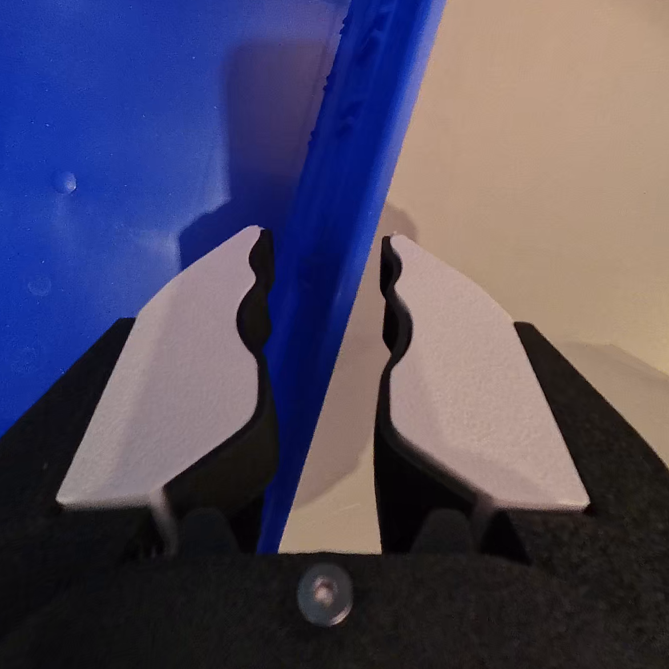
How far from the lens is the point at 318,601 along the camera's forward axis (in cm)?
5.6

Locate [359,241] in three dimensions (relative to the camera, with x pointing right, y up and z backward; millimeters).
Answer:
(6, 23, -105)

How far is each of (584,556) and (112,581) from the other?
5.5 cm

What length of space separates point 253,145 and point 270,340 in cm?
8.3

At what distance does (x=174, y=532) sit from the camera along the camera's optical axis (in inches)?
2.67

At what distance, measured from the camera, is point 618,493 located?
6.7 cm

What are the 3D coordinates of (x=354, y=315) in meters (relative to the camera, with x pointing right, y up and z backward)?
(0.009, 0.011, -0.212)

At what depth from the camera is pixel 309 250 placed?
0.473 feet

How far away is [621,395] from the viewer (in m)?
0.242

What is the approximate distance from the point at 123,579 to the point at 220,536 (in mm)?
11

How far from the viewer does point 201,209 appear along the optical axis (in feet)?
0.615

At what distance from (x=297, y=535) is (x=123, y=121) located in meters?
0.206

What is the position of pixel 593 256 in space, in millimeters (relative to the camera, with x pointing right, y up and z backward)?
(124, 39, -218)

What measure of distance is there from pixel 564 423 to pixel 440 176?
0.150m

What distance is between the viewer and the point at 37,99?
167 millimetres

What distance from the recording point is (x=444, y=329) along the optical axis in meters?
0.092

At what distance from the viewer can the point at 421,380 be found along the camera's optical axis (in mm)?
81
